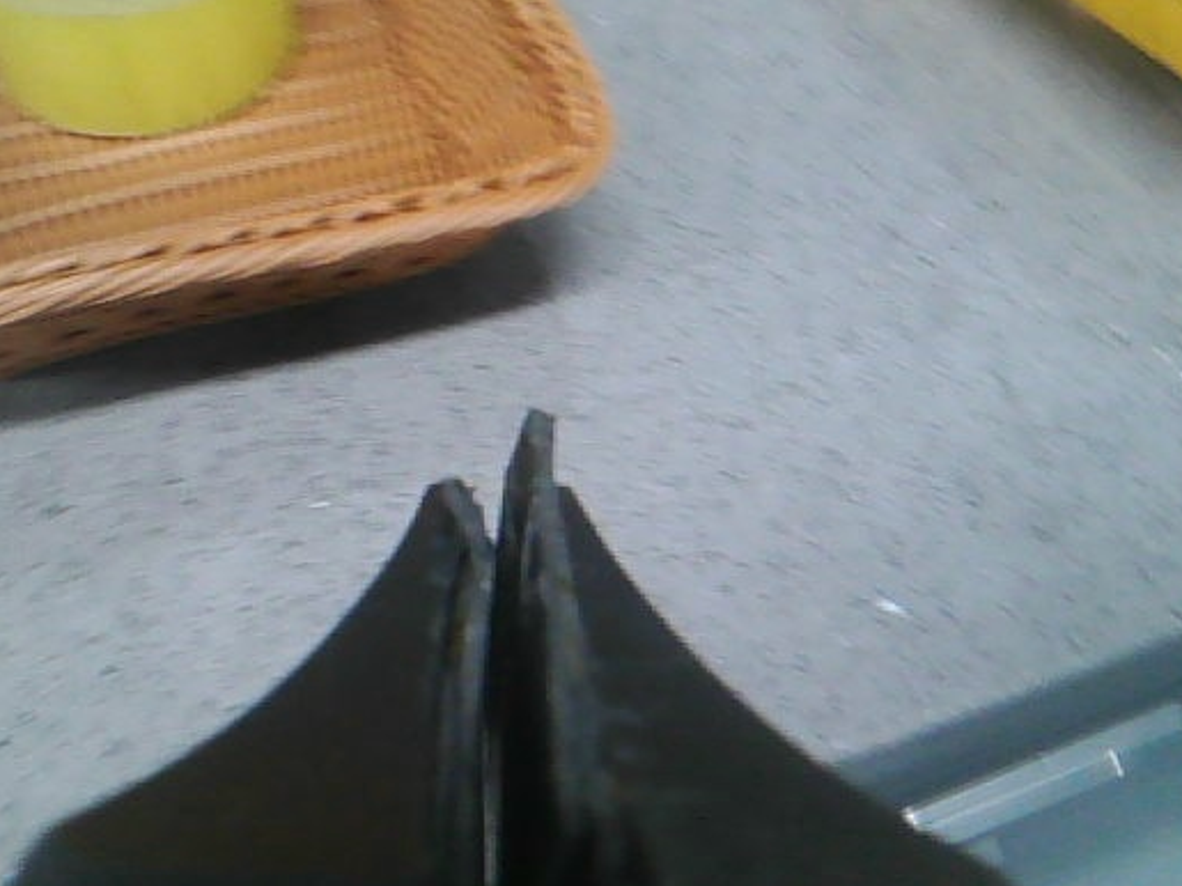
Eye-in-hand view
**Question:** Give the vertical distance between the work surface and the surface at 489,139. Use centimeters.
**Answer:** 3.0

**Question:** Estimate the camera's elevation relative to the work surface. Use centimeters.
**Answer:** 28.4

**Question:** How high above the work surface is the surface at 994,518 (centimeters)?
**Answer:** 0.0

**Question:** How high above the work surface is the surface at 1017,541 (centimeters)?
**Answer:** 0.0

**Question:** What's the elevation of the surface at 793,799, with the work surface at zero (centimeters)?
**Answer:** 22.0

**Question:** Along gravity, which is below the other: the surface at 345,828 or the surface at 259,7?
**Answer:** surface at 259,7

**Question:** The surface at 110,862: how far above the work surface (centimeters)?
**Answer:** 22.7

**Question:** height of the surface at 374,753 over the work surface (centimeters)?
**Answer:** 21.7

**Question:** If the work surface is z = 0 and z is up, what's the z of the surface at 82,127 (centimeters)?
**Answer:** 2.0

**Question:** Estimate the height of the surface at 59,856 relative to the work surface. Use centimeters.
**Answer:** 22.7

